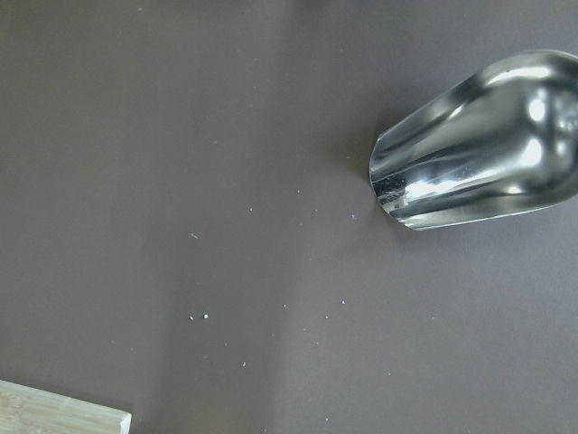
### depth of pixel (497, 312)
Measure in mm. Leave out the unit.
296

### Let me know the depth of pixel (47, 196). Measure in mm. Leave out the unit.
319

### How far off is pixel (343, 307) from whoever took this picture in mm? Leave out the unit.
304

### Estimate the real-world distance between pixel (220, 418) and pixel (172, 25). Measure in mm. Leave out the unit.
294

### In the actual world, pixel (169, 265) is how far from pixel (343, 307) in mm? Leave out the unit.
133

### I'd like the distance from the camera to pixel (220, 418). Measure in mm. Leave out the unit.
311

